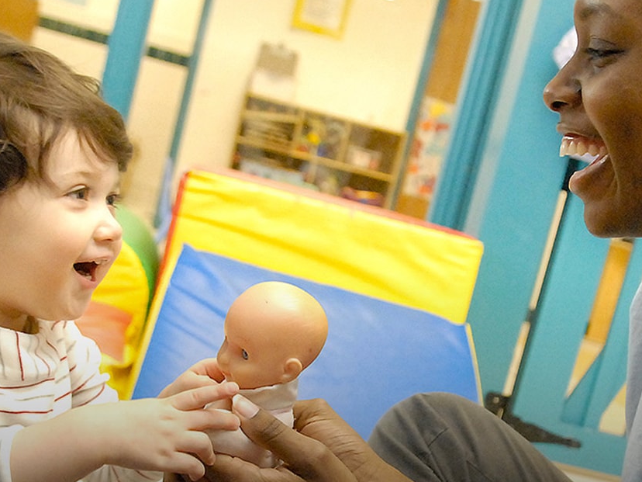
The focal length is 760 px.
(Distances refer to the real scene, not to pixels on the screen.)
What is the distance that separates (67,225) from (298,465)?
10.0 inches

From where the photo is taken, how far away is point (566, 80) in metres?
0.69

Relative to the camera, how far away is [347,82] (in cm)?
175

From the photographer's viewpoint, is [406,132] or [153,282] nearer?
[153,282]

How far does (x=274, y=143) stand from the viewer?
1755 millimetres

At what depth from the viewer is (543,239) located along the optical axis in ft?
5.24

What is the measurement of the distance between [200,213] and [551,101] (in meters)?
0.71

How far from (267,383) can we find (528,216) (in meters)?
1.13

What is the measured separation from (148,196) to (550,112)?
0.84 meters

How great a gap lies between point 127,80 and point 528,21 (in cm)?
85

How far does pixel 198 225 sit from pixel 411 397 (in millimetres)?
564

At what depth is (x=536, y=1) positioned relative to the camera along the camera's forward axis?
5.23 feet

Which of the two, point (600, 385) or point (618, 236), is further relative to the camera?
point (600, 385)

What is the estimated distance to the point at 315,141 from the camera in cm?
177

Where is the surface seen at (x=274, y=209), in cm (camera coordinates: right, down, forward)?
(-8, -5, 131)

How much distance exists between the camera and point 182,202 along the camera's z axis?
128 centimetres

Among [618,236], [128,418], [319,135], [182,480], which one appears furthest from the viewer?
[319,135]

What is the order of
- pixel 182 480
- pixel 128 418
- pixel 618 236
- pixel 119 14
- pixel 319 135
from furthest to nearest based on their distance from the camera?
1. pixel 319 135
2. pixel 119 14
3. pixel 618 236
4. pixel 182 480
5. pixel 128 418

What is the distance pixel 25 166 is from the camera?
55 centimetres

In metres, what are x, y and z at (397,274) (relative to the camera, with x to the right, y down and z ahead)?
(0.14, 0.06, 1.35)

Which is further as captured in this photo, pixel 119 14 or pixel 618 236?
pixel 119 14

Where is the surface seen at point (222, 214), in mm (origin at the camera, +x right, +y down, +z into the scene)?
(-168, -45, 1288)

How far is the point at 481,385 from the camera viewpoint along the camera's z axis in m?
1.52
